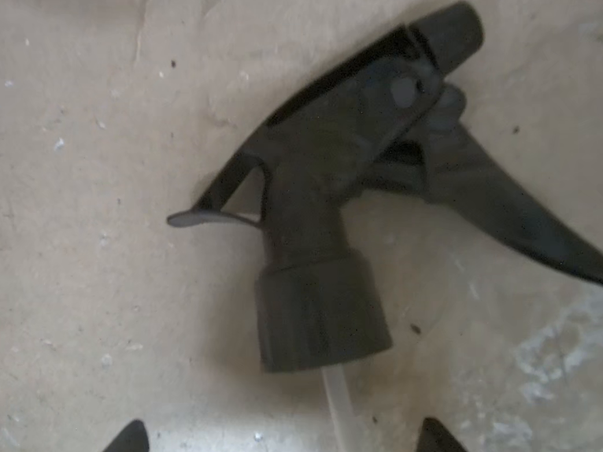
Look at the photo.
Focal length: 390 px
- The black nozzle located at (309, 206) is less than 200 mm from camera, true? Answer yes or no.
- yes
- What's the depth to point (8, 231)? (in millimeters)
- around 124 mm
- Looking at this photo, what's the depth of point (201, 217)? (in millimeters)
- around 116 mm
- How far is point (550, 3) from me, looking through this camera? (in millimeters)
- around 109 mm
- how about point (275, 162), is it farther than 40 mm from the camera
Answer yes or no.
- yes
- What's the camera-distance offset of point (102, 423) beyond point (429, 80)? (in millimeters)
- around 25 mm
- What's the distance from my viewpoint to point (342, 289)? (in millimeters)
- around 89 mm
